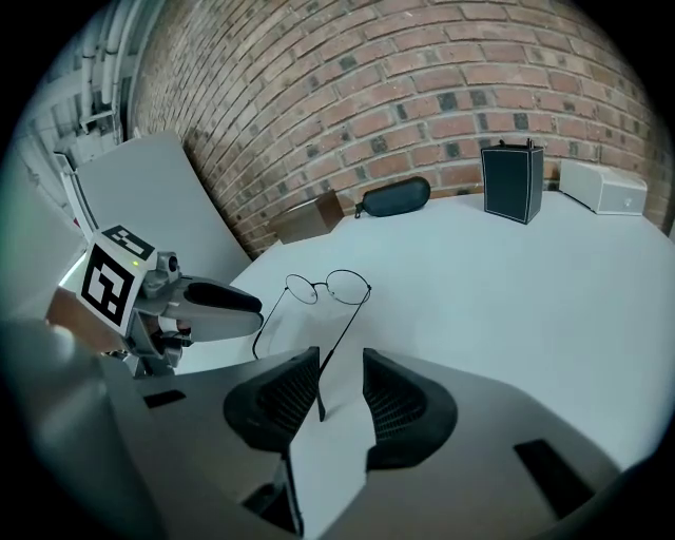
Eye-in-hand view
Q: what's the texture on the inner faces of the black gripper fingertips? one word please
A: ridged
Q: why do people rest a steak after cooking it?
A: so it keeps its juices
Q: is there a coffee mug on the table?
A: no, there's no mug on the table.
Q: camera to point [384, 305] distance pls
Use centimetres.
A: 18.3 cm
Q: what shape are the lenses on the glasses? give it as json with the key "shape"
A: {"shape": "round"}
Q: What's the distance from my viewpoint to the lenses located at [347, 284]? Use centimetres.
A: 24.0 cm
